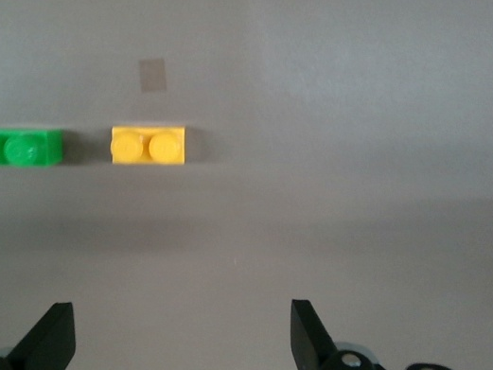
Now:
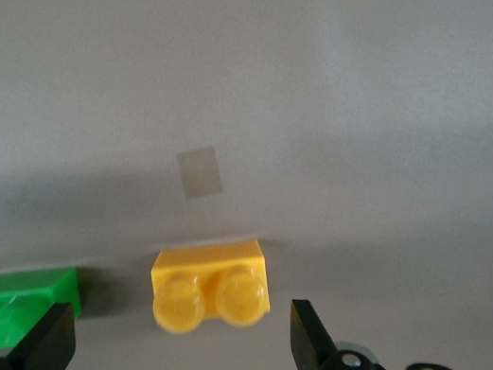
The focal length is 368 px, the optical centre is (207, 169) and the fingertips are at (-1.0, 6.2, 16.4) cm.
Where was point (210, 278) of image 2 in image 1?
[149, 136]
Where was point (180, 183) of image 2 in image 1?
[138, 80]
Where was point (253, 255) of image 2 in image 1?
[178, 128]
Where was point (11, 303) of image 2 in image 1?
[20, 136]
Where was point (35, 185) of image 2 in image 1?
[38, 69]
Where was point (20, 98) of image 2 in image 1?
[33, 6]
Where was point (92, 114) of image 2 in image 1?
[82, 25]
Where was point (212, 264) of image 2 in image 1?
[152, 130]
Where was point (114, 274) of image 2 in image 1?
[87, 137]
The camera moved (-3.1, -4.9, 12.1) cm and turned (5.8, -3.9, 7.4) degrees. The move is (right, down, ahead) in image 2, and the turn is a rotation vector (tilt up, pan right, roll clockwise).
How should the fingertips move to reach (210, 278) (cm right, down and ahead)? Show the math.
In image 1: (149, 136)
Lens distortion: small
With the camera's turn undone = (149, 136) rotated by (-5.8, 3.9, -7.4) degrees = (173, 179)
Shift in y = 179 − 278 = -99 px
Pixels from centre = 179 − 169 = 10 px
Depth = (focal length × move down − pixels from centre × move ahead) ÷ shift = (368 × (-4.9) − 10 × 12.1) ÷ (-99) = (-1803.2 − 121) ÷ (-99) = -1924.2 ÷ (-99) = 19.4 cm
Right of the camera = (x − centre x) × depth ÷ focal length = (210 − 207) × 19.4 ÷ 368 = 0.2 cm
Down from the camera = (y − centre y) × depth ÷ focal length = (278 − 169) × 19.4 ÷ 368 = 5.7 cm
From the fingertips = (right, down, depth) − fingertips = (0.2, 5.7, 19.4) − (-1.0, 6.2, 16.4) = (1.2, -0.5, 3.0) cm
If I closed now, would that point be between the fingertips? no
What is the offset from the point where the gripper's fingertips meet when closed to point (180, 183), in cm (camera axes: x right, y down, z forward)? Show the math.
In image 1: (138, 80)
Lens distortion: small
With the camera's turn undone = (138, 80) rotated by (-5.8, 3.9, -7.4) degrees = (156, 127)
Shift in y = 127 − 183 = -56 px
Pixels from centre = 127 − 169 = -42 px
Depth = (focal length × move down − pixels from centre × move ahead) ÷ shift = (368 × (-4.9) − (-42) × 12.1) ÷ (-56) = (-1803.2 − (-508.2)) ÷ (-56) = -1295 ÷ (-56) = 23.1 cm
Right of the camera = (x − centre x) × depth ÷ focal length = (180 − 207) × 23.1 ÷ 368 = -1.7 cm
Down from the camera = (y − centre y) × depth ÷ focal length = (183 − 169) × 23.1 ÷ 368 = 0.9 cm
From the fingertips = (right, down, depth) − fingertips = (-1.7, 0.9, 23.1) − (-1.0, 6.2, 16.4) = (-0.7, -5.3, 6.7) cm
If I closed now, would that point be between the fingertips? no
